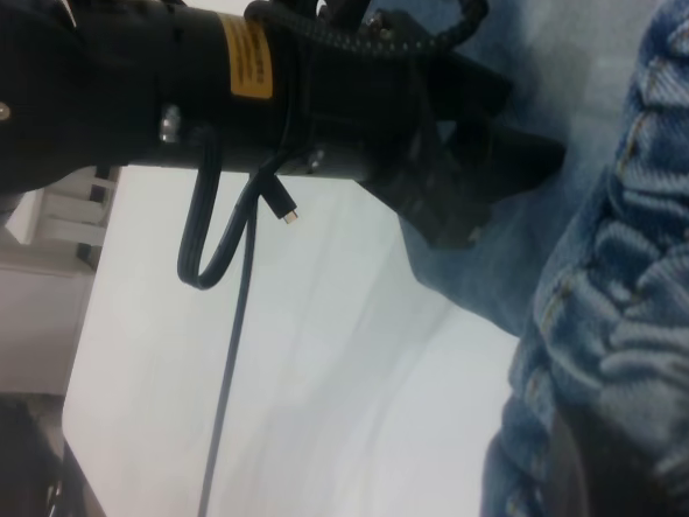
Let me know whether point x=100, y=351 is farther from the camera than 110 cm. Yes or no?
No

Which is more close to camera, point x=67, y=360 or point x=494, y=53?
Point x=494, y=53

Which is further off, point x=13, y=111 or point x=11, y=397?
Point x=11, y=397

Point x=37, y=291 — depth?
274.0 cm

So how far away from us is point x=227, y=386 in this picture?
56.2 cm

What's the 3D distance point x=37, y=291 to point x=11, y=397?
40.4 cm

